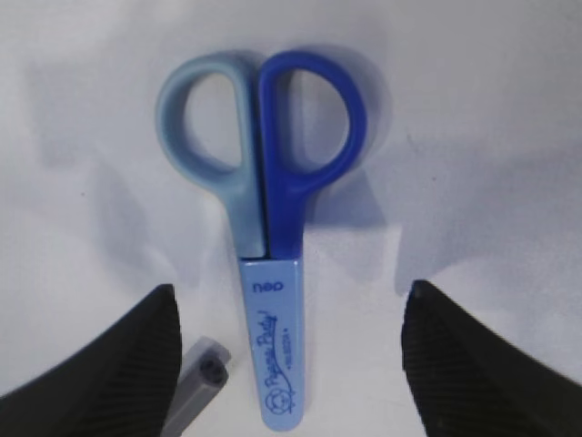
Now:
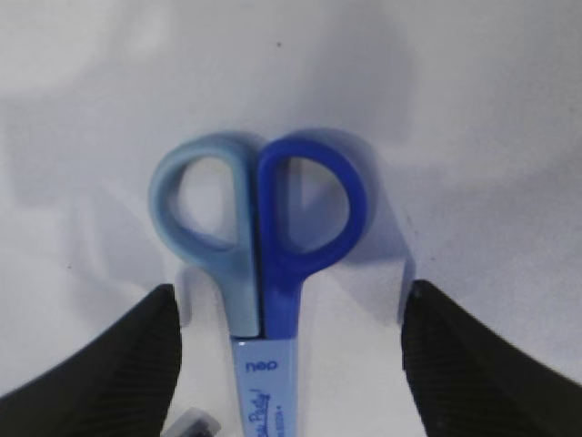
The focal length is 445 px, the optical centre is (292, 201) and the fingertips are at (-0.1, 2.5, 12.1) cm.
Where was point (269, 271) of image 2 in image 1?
[273, 190]
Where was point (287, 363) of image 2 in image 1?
[293, 285]
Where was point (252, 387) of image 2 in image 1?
[259, 308]
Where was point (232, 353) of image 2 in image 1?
[239, 276]
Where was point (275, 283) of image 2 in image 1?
[279, 202]
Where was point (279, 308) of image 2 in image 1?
[284, 228]
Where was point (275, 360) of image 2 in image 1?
[281, 280]
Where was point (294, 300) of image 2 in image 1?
[298, 220]
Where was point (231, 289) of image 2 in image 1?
[237, 210]
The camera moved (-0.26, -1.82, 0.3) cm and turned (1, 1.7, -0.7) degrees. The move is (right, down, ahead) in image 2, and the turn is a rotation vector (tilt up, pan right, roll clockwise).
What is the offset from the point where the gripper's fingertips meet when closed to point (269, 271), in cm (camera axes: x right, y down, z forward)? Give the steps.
In image 1: (273, 190)
Lens distortion: small
Corrected for the turn = (273, 190) rotated by (-1, -1.7, 0.7) degrees = (260, 197)
Disparity in y = 197 - 271 = -74 px
Pixels from centre = 197 - 201 = -4 px
Depth = (focal length × move down - pixels from centre × move ahead) / disparity = (445 × (-1.82) - (-4) × 0.3) / (-74) = (-809.9 - (-1.2)) / (-74) = -808.7 / (-74) = 10.9 cm
Right of the camera = (x - centre x) × depth / focal length = (269 - 292) × 10.9 / 445 = -0.6 cm
Down from the camera = (y - centre y) × depth / focal length = (271 - 201) × 10.9 / 445 = 1.7 cm
Offset = (right, down, depth) - fingertips = (-0.6, 1.7, 10.9) - (-0.1, 2.5, 12.1) = (-0.5, -0.8, -1.2) cm
Between the fingers? maybe
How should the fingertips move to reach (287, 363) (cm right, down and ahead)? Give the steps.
In image 1: (293, 285)
Lens distortion: small
Corrected for the turn = (293, 285) rotated by (-1, -1.7, 0.7) degrees = (279, 293)
Disparity in y = 293 - 363 = -70 px
Pixels from centre = 293 - 201 = 92 px
Depth = (focal length × move down - pixels from centre × move ahead) / disparity = (445 × (-1.82) - 92 × 0.3) / (-70) = (-809.9 - 27.6) / (-70) = -837.5 / (-70) = 12.0 cm
Right of the camera = (x - centre x) × depth / focal length = (287 - 292) × 12.0 / 445 = -0.1 cm
Down from the camera = (y - centre y) × depth / focal length = (363 - 201) × 12.0 / 445 = 4.4 cm
Offset = (right, down, depth) - fingertips = (-0.1, 4.4, 12.0) - (-0.1, 2.5, 12.1) = (0.0, 1.9, -0.1) cm
Between the fingers? maybe
